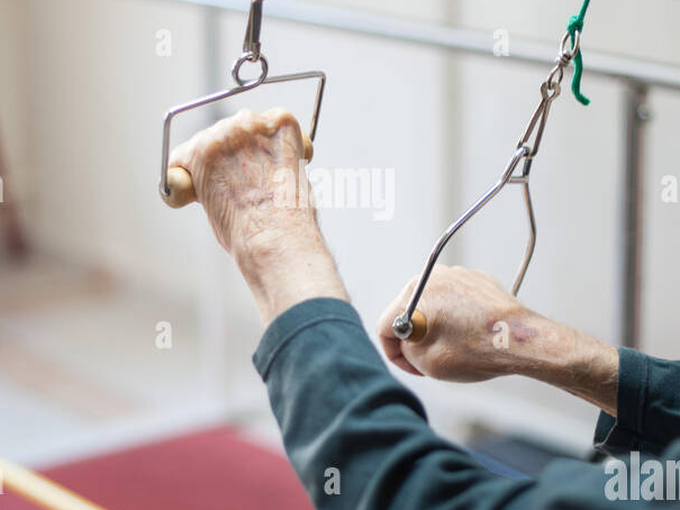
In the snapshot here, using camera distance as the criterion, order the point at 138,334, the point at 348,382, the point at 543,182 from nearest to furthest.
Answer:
the point at 348,382 < the point at 543,182 < the point at 138,334

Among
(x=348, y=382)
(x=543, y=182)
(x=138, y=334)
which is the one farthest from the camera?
(x=138, y=334)

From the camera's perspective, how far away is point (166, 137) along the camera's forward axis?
115 centimetres

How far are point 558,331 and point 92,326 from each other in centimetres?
317

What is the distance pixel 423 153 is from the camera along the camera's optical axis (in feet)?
11.4

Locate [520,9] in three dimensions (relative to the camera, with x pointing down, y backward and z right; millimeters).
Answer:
(-482, -3211, 355)

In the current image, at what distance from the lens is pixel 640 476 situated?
1.04m

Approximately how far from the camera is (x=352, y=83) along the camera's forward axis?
358cm

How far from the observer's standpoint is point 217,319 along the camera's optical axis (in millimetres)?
3440

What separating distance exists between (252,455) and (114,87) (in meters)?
1.54

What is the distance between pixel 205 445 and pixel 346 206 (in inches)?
22.7

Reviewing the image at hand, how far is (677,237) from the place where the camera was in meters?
2.94

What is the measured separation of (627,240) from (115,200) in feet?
8.75

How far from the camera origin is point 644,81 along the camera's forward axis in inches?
72.4

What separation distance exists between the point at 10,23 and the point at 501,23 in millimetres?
1955

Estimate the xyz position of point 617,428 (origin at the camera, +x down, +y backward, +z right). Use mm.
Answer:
(131, -1240, 210)

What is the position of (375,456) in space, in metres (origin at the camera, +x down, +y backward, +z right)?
(0.12, -0.99, 0.02)

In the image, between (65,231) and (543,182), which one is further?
(65,231)

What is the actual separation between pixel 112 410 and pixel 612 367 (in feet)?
8.51

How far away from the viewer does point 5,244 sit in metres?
4.86

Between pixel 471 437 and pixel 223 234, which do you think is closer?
pixel 223 234

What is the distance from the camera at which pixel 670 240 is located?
295 cm

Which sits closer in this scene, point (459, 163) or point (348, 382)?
point (348, 382)
